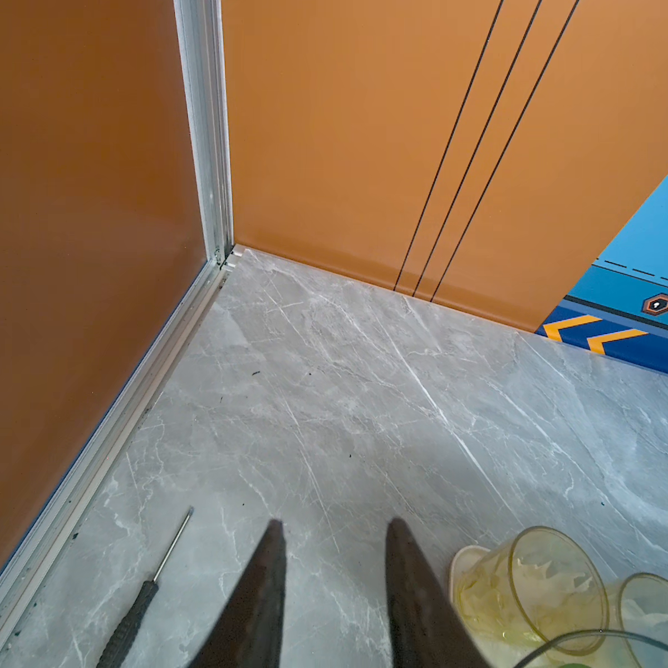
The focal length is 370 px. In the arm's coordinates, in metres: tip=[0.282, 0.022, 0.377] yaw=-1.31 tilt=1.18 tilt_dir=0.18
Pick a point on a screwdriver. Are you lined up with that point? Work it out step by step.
Screwdriver: pixel (118, 646)
Where the gripper would land if lowered vertically: (268, 641)
Error right in the image ≈ -0.133 m
Error up in the image ≈ -0.003 m
Image right, in the arm's axes = (cos(yaw), sin(yaw)) = (cos(-1.31), sin(-1.31)) = (0.258, -0.966)
Image up, in the arm's axes = (-sin(yaw), cos(yaw)) = (0.966, 0.258)
Move = error right × image right + error up × image up = -0.133 × (0.258, -0.966) + (-0.003) × (0.966, 0.258) = (-0.037, 0.128) m
Target = tip + move = (0.282, 0.022) + (-0.037, 0.128) = (0.245, 0.150) m
Distance to move = √((-0.037)² + 0.128²) = 0.133 m
Lined up (within 0.02 m)? 0.133 ≥ 0.02, so no
